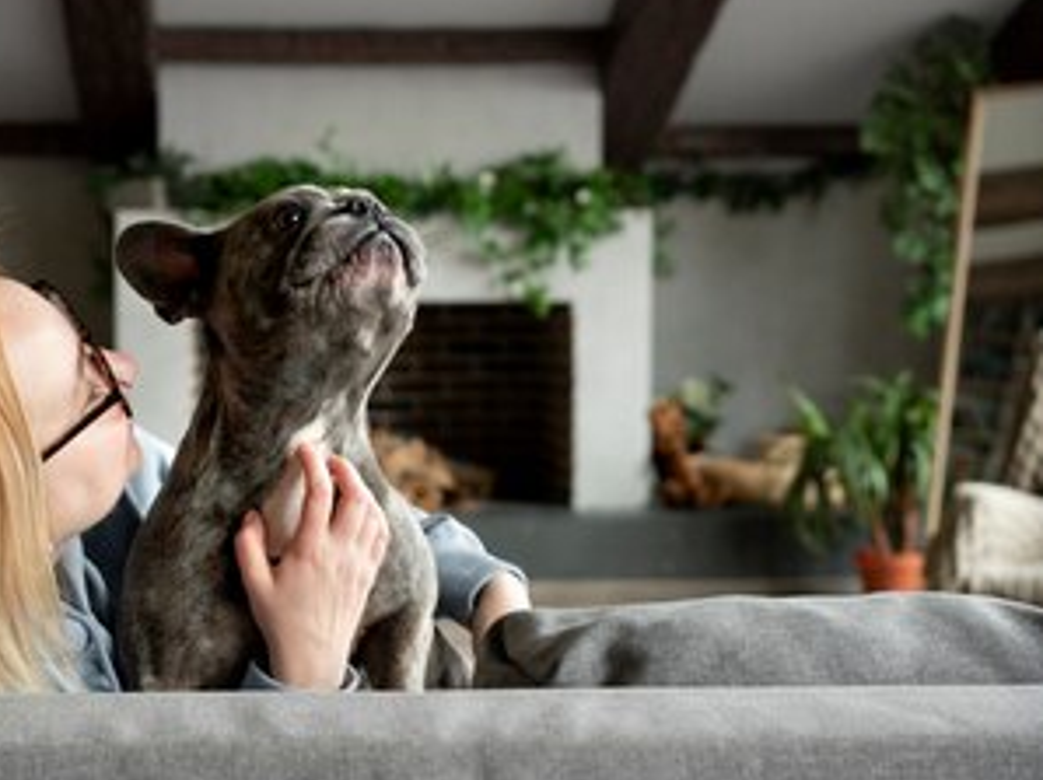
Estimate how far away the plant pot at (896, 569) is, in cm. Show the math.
Edges: (857, 569), (926, 569)
Physical span ≈ 22.6 cm
Span in pixels = 926 - 857 = 69 px
Focal length ≈ 1690 px
Distance = focal length · physical span / span in pixels = 1690 · 22.6 / 69 = 553.5 cm
